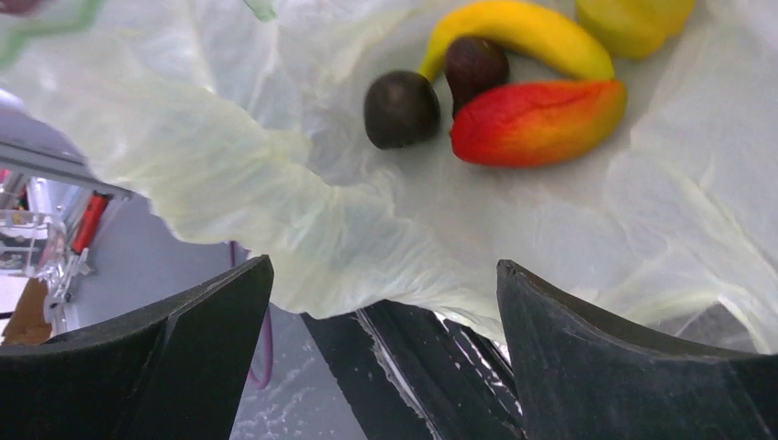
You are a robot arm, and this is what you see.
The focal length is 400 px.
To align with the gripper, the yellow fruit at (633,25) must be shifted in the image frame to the left.
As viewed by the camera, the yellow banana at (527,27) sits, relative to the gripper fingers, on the right.
